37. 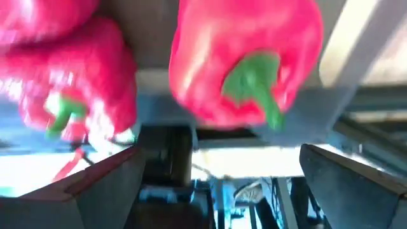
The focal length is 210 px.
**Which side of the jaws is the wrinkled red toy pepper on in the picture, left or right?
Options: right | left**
left

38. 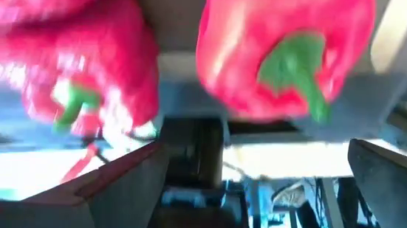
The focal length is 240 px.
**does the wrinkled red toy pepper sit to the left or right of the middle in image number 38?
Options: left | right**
left

